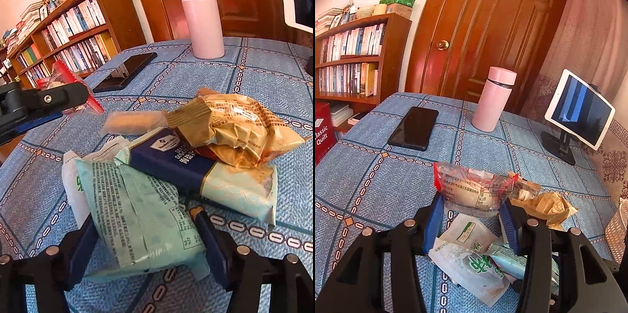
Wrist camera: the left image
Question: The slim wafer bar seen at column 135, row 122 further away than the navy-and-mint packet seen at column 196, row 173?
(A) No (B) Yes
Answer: (B)

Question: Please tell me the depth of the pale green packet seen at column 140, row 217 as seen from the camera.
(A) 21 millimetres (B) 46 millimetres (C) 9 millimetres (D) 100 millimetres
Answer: (D)

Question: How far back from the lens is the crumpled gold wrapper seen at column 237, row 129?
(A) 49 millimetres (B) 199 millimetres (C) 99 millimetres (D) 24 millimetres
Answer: (C)

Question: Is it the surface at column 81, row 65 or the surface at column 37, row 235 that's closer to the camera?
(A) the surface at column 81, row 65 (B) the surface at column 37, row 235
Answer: (B)

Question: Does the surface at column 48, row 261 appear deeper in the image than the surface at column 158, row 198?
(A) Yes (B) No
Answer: (B)

